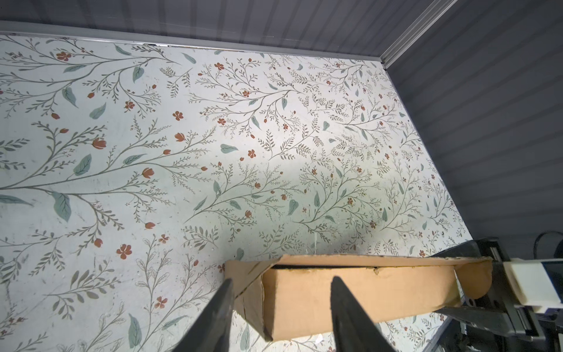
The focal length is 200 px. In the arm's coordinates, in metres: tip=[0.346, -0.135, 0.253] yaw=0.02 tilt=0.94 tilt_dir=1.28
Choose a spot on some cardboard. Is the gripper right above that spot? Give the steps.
Cardboard: at (397, 287)
Spot straight below the gripper: (218, 277)
Offset right in the image ≈ 0.165 m
Offset up in the image ≈ -0.009 m
Image right, in the arm's axes = (cos(yaw), sin(yaw)) = (cos(0.02), sin(0.02)) = (1.000, 0.020)
Image up, in the arm's axes = (-sin(yaw), cos(yaw)) = (-0.020, 1.000)
Move = offset right · image right + offset up · image up = 0.165 · (1.000, 0.020) + (-0.009) · (-0.020, 1.000) = (0.165, -0.006) m
New position = tip + move = (0.346, -0.135) + (0.165, -0.006) = (0.511, -0.141) m
Distance to move = √(0.165² + (-0.006)²) = 0.165 m
Lined up (within 0.02 m)? 0.165 ≥ 0.02, so no
